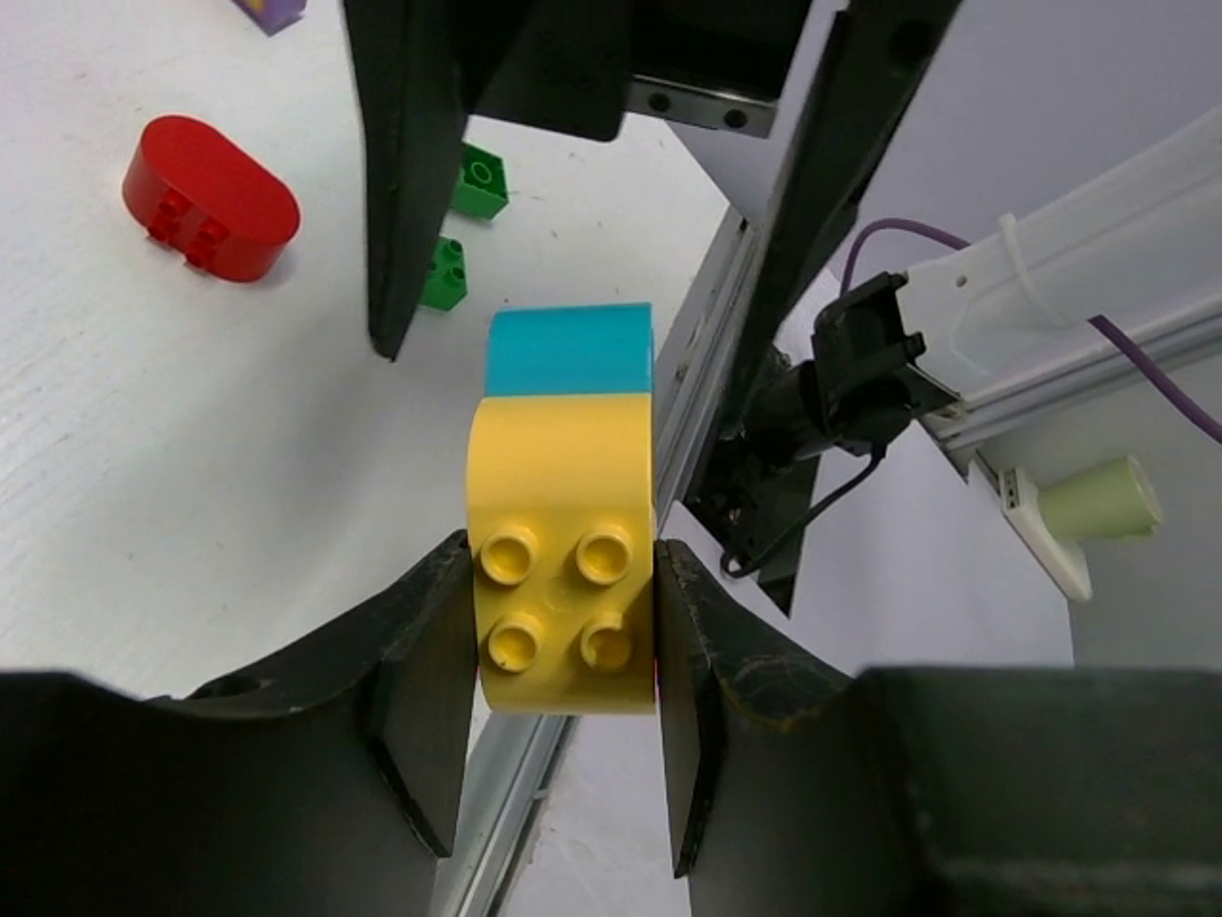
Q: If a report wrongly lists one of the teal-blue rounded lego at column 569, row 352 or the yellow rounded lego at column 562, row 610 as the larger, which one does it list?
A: The teal-blue rounded lego.
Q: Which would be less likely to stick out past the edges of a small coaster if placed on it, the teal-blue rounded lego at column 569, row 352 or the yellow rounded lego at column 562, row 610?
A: The teal-blue rounded lego.
